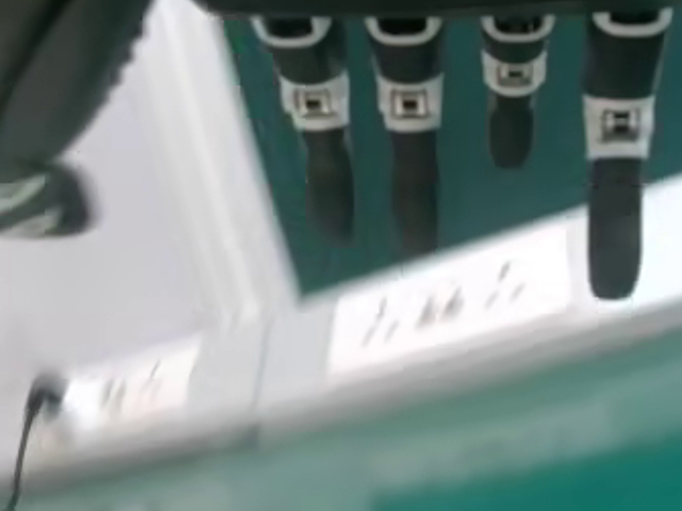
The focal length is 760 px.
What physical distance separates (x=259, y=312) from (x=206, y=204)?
12.3cm

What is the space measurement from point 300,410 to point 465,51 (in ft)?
1.099

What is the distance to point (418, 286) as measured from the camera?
2.152ft

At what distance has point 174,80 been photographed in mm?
772

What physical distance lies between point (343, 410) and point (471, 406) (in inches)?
5.62

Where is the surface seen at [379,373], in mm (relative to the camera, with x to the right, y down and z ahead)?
(29, 94, 607)

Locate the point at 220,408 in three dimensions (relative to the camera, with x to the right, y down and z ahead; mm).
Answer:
(-112, 141, 701)

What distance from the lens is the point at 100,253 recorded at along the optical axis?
34.12 inches

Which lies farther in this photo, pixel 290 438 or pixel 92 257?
pixel 92 257

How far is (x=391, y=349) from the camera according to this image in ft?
2.025

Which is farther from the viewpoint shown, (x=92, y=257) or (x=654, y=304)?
(x=92, y=257)

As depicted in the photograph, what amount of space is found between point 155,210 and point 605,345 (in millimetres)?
503

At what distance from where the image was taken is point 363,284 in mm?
716

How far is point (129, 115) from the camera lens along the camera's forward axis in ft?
2.650

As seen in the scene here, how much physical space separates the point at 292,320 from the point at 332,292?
0.048 meters

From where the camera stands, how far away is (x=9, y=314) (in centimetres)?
96.2

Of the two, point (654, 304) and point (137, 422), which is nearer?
point (654, 304)

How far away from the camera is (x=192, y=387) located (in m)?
0.757

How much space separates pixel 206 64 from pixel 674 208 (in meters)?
0.468

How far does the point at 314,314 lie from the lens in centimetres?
72.0

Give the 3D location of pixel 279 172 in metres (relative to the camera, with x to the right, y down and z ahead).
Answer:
(-0.060, -0.080, 0.741)
